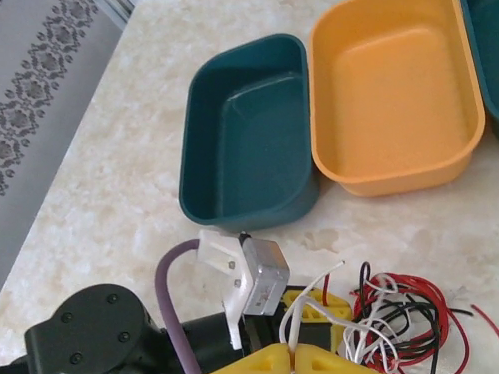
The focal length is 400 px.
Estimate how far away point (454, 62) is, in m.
0.43
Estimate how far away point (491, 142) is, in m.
0.40
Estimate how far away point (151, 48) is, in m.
0.70
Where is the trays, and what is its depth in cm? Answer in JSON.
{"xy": [397, 84], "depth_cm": 46.7}
